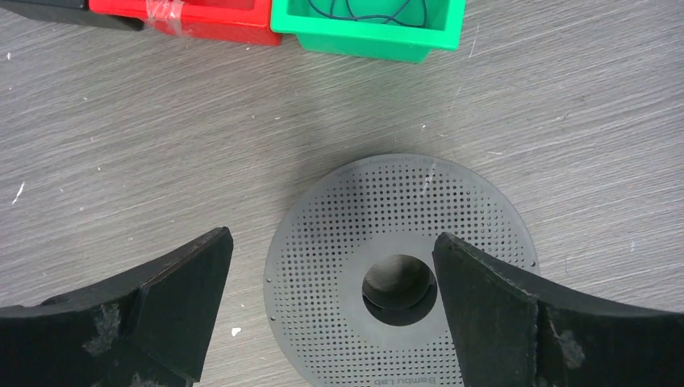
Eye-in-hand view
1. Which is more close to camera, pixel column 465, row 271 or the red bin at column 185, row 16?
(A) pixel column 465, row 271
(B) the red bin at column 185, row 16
A
